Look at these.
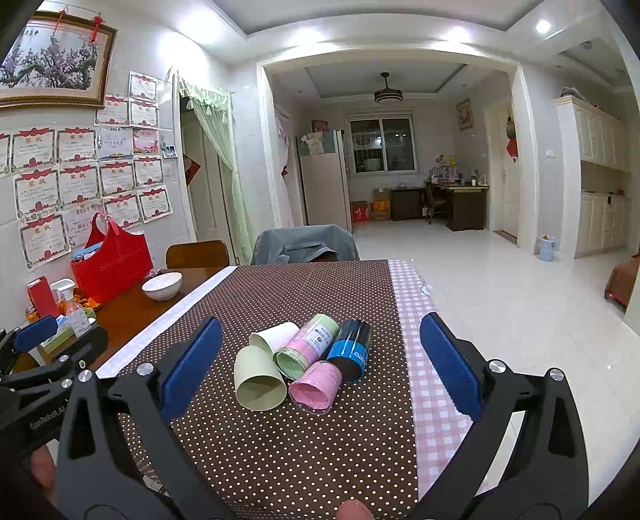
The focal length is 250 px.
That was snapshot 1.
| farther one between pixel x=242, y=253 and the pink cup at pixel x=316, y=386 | pixel x=242, y=253 |
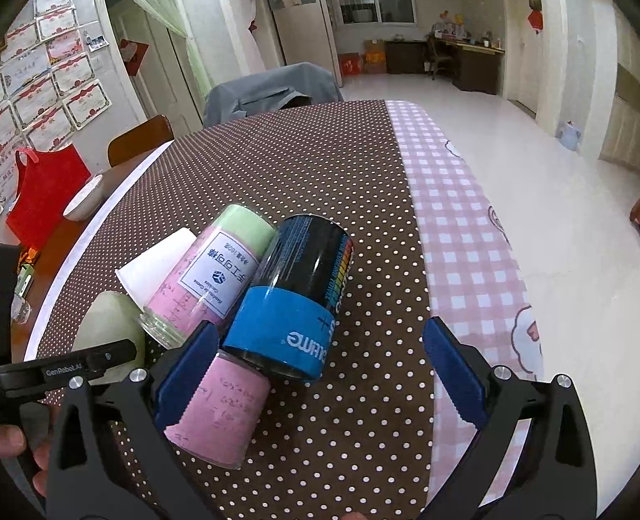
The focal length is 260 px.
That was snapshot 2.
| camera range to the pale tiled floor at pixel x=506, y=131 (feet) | 6 |
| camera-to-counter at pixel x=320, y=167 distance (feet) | 1 |
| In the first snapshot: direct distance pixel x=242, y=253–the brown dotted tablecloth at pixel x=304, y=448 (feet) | 8 |
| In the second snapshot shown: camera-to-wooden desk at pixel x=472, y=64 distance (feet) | 7 |
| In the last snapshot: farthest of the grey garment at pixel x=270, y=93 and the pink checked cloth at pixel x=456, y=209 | grey garment |
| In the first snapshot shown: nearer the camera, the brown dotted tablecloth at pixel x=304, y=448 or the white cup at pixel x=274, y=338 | brown dotted tablecloth |
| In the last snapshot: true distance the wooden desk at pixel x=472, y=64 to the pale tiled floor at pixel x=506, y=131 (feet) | 5 |
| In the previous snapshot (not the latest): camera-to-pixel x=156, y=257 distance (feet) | 4 |
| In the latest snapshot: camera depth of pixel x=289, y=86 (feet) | 2 |
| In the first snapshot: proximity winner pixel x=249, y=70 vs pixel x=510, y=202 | pixel x=249, y=70 |
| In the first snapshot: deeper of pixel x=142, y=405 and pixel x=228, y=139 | pixel x=228, y=139 |
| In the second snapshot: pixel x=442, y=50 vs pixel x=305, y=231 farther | pixel x=442, y=50 |
